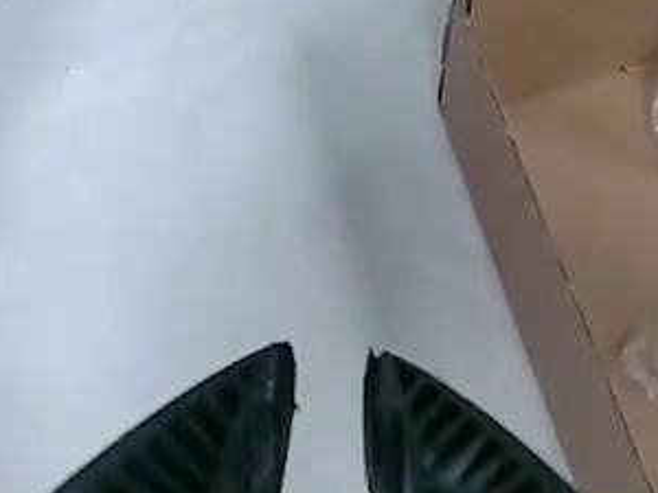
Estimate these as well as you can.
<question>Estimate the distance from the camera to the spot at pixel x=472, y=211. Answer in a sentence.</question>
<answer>The photo places the spot at pixel x=472, y=211 at a depth of 272 mm.</answer>
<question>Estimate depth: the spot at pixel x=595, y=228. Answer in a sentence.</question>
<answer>Measured from the camera, the spot at pixel x=595, y=228 is 265 mm away.</answer>
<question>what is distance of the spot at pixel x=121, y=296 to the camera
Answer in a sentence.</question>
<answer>The range from the camera to the spot at pixel x=121, y=296 is 262 mm.</answer>
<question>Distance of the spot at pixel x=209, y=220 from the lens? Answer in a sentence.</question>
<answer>Relative to the camera, the spot at pixel x=209, y=220 sits at a depth of 272 mm.</answer>
